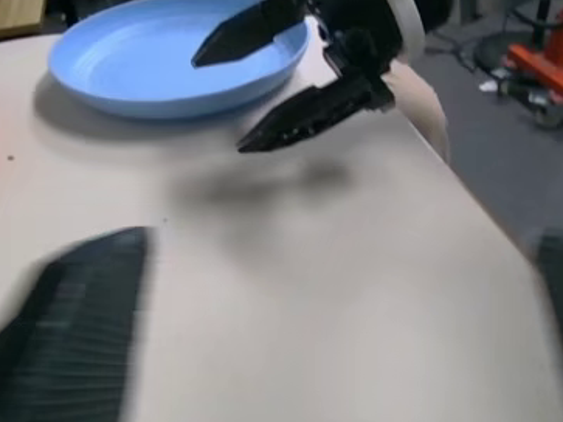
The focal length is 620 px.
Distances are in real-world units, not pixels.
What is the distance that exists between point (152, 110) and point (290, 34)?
5.67 inches

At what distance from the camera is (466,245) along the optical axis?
300mm

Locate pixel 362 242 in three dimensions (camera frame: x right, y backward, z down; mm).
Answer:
(40, -306, 16)

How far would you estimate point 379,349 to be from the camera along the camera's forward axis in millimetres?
253

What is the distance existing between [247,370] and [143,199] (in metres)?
0.135

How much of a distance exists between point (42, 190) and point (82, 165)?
3.0 cm

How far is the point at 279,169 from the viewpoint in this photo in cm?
35.9

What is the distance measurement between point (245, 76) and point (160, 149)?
0.322 ft

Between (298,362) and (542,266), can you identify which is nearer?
(542,266)

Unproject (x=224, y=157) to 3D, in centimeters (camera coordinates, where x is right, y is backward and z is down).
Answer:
(-3.5, -37.3, -3.3)

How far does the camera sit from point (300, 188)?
1.131 ft

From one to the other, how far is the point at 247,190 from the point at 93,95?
0.421 ft

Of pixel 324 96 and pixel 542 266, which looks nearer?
pixel 542 266

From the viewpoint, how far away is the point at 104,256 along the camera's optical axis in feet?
0.279

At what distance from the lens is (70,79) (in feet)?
1.427

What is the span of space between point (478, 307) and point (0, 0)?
1216 mm

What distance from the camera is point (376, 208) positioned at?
0.327 meters

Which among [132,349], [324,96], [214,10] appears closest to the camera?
[132,349]

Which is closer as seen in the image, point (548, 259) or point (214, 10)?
point (548, 259)

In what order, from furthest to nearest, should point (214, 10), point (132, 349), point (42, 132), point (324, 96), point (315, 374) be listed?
1. point (214, 10)
2. point (42, 132)
3. point (324, 96)
4. point (315, 374)
5. point (132, 349)

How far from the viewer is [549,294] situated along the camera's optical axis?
9.5 centimetres

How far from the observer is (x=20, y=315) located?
7.2cm

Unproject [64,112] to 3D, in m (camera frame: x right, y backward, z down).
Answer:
(-0.153, -0.427, -0.070)
